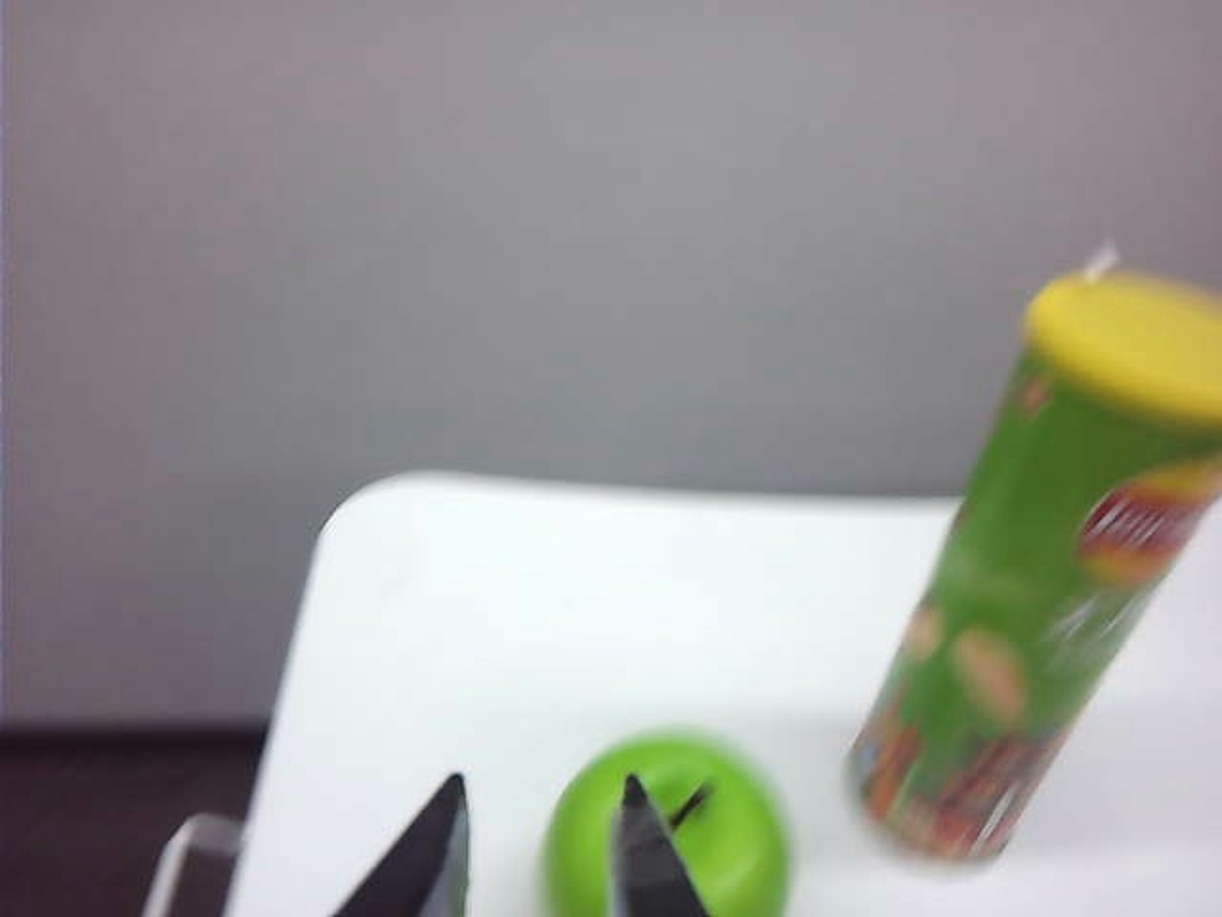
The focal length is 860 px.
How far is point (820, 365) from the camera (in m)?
0.850
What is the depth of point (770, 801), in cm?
27.5
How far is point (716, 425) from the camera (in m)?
0.878
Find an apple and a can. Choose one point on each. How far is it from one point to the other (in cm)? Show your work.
Apple: pixel (716, 849), depth: about 25.1 cm
Can: pixel (1022, 612), depth: about 26.5 cm
Gap across the image: about 11.5 cm
Depth gap = 26.5 - 25.1 = 1.4 cm
Total distance = sqrt(gap across the image^2 + depth gap^2) = sqrt(11.5^2 + 1.4^2) = 11.6 cm
